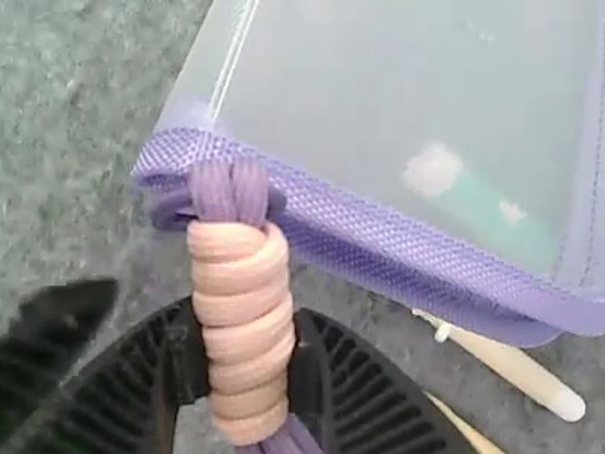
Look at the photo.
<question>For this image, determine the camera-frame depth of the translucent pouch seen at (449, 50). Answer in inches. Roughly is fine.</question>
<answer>About 10in.</answer>
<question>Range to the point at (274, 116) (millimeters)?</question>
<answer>About 253mm.</answer>
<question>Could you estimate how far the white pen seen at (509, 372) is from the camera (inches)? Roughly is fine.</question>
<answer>About 11in.</answer>
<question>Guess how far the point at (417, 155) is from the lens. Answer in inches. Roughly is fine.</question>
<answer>About 10in.</answer>
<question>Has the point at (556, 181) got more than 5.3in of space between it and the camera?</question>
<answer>Yes.</answer>
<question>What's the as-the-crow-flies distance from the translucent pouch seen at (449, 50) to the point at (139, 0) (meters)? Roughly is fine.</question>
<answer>About 0.12m.</answer>
